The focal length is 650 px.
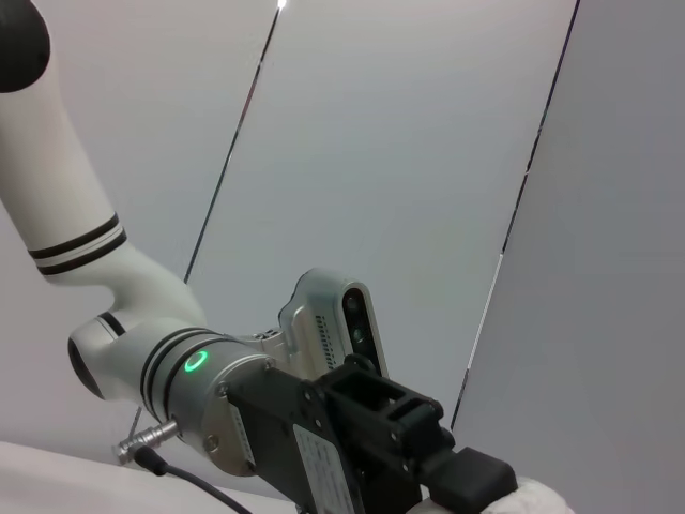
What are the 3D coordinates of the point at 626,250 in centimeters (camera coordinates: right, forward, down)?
(30.8, 72.6, -1.0)

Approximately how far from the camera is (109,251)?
0.450 metres

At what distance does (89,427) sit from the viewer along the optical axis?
77.5 centimetres

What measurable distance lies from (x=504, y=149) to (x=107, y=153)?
540mm

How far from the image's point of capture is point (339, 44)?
865 mm

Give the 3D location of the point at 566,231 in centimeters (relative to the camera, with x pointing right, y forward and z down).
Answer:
(27.7, 83.3, -3.4)

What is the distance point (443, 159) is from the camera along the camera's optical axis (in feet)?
2.999

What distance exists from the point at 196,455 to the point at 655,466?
20.54 inches

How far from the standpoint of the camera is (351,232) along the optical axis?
2.865 feet

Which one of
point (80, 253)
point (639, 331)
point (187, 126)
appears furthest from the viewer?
point (187, 126)

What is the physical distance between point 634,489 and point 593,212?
12.95 inches

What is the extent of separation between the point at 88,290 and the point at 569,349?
0.570m

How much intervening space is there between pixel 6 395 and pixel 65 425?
7.3 cm

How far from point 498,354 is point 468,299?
3.62 inches

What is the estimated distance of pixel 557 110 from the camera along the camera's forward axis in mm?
941

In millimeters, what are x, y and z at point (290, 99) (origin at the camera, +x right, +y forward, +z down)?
(-77, 847, -208)

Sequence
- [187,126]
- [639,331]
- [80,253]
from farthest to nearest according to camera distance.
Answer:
[187,126], [639,331], [80,253]

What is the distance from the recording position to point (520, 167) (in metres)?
0.952

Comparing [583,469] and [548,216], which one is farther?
[548,216]

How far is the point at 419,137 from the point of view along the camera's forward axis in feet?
2.960

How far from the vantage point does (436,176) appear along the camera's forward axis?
2.988 ft

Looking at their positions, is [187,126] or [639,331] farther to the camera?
[187,126]

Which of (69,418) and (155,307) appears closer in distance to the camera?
(155,307)
